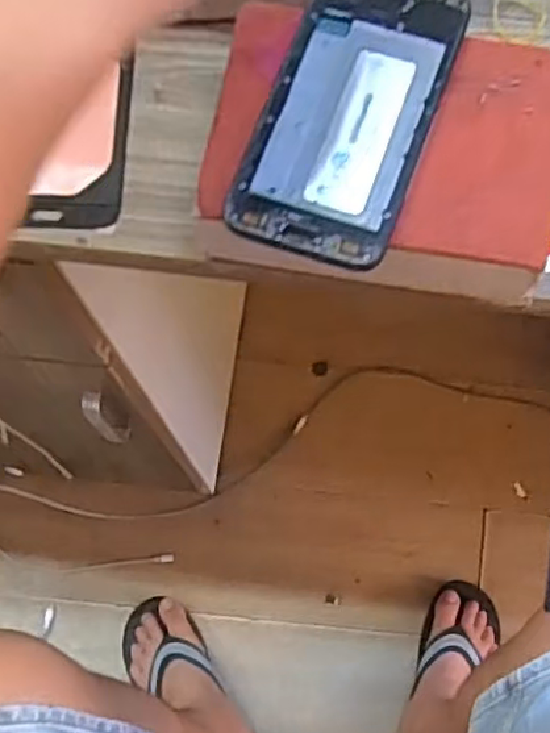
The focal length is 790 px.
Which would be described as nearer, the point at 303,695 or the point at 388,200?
the point at 388,200

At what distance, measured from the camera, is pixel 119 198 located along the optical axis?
1.426ft

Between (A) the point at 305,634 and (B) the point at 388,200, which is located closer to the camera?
(B) the point at 388,200

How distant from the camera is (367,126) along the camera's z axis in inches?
15.01

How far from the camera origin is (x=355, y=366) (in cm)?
117.3

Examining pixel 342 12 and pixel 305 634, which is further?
pixel 305 634

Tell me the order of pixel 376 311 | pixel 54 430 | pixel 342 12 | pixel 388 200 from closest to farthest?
pixel 388 200
pixel 342 12
pixel 54 430
pixel 376 311

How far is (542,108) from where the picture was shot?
15.15 inches

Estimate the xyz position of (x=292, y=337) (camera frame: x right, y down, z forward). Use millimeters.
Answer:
(30, -35, 1189)

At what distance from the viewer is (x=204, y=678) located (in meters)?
0.965

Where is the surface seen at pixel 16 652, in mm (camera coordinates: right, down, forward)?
(-192, 214, 588)

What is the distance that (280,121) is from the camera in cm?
38.7

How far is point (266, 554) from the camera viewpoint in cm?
109.6

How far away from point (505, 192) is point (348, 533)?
2.569 feet

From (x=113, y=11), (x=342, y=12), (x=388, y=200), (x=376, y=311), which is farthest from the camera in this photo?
(x=376, y=311)

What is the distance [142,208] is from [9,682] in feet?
1.148

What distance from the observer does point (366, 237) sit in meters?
0.359

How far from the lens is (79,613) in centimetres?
107.4

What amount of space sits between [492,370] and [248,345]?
0.354 metres

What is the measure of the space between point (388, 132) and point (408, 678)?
0.792 meters

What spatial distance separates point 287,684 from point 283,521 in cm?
22.8

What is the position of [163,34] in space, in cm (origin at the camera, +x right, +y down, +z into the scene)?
(-5.5, -16.9, 47.5)

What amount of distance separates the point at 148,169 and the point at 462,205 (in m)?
0.164
